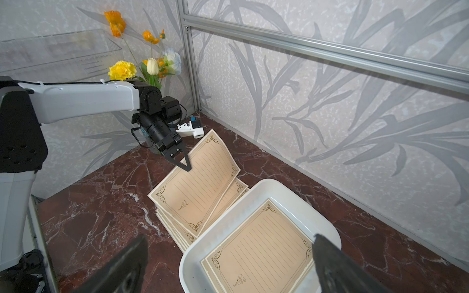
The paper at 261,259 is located 41 centimeters from the end effector's fingertips.
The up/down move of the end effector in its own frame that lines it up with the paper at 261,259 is 35 centimeters down.
